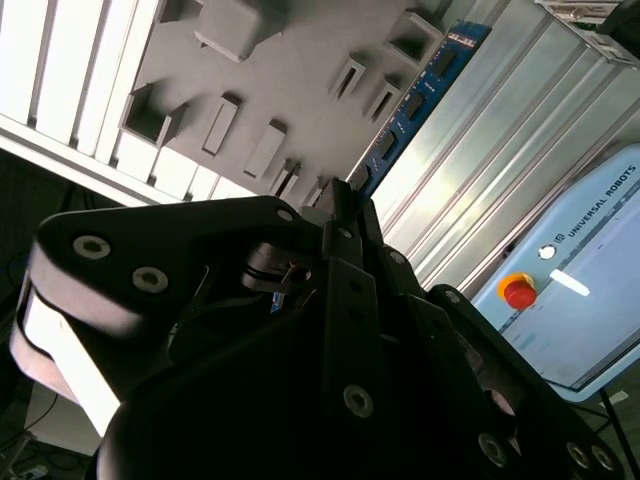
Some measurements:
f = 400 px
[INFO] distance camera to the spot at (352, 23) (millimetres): 317
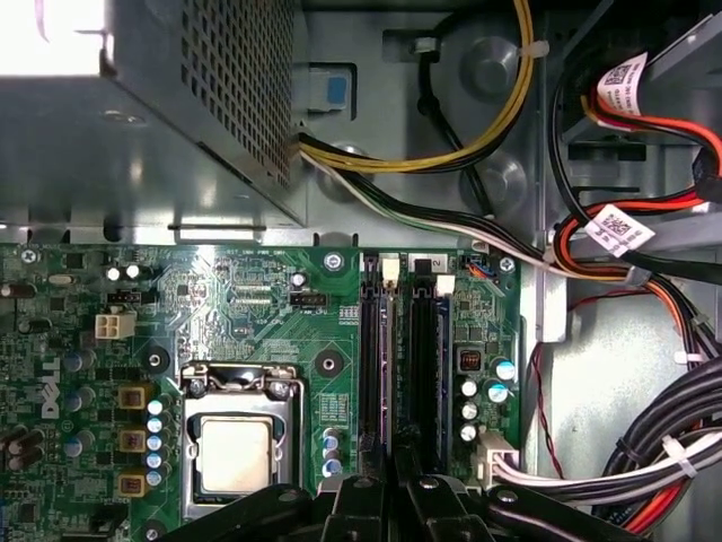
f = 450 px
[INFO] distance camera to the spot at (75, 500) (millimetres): 191
